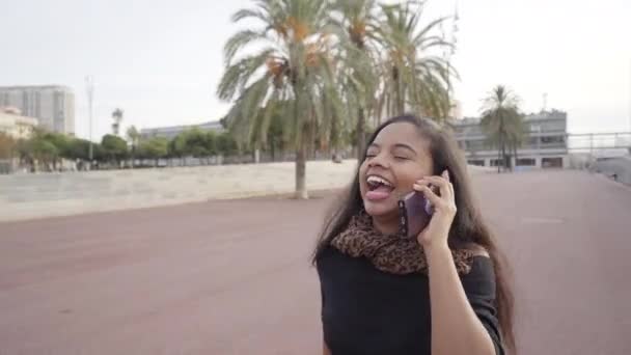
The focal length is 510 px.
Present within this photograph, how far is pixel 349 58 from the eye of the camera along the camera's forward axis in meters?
19.6

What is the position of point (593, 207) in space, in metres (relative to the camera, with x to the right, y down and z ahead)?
(8.14, 0.87, 15.00)

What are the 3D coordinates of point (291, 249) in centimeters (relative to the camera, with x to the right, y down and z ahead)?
(-41, 120, 851)

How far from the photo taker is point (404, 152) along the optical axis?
1412 millimetres

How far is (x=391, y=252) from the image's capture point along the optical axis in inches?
52.9

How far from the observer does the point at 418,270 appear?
1.30 m

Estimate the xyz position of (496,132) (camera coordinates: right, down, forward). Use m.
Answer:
(20.67, -5.15, 58.41)

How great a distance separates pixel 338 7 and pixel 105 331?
18390mm

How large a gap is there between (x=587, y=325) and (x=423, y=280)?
12.3ft

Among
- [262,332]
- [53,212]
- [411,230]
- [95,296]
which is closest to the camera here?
[411,230]

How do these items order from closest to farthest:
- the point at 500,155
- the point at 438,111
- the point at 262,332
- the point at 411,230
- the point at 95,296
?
the point at 411,230 < the point at 262,332 < the point at 95,296 < the point at 438,111 < the point at 500,155

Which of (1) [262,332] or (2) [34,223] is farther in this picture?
(2) [34,223]

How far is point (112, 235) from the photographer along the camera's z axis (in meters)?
10.7

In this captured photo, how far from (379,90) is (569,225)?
45.8ft

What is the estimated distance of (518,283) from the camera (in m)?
5.75

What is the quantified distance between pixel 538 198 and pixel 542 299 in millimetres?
14763

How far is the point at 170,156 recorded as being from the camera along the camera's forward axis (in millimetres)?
64875

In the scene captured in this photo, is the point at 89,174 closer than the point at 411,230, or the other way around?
the point at 411,230

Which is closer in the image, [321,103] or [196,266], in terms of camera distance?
[196,266]

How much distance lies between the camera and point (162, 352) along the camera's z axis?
12.5 ft

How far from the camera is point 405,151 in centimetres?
141

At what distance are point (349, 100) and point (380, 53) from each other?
3.98 meters

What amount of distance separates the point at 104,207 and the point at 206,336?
605 inches
